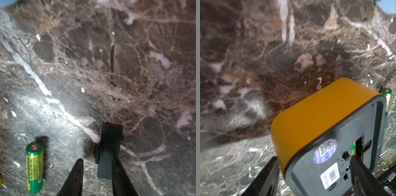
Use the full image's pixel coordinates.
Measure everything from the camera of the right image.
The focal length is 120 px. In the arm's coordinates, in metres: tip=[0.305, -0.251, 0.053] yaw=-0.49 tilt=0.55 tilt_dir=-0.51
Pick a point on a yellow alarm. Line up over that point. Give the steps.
Yellow alarm: pixel (324, 118)
Spot straight below the gripper: (313, 162)
Gap right in the picture ≈ 0.012 m
Gap up in the picture ≈ 0.031 m
Picture right, in the arm's axes = (cos(yaw), sin(yaw)) = (cos(-0.49), sin(-0.49)) = (0.882, -0.471)
Picture up, in the arm's axes = (-sin(yaw), cos(yaw)) = (0.471, 0.882)
Move = gap right × picture right + gap up × picture up = 0.012 × (0.882, -0.471) + 0.031 × (0.471, 0.882) = (0.025, 0.022) m
New position = tip + move = (0.305, -0.251) + (0.025, 0.022) = (0.330, -0.229) m
Distance to move = √(0.025² + 0.022²) = 0.033 m
Lined up to begin with (within 0.02 m)? 0.033 ≥ 0.02, so no
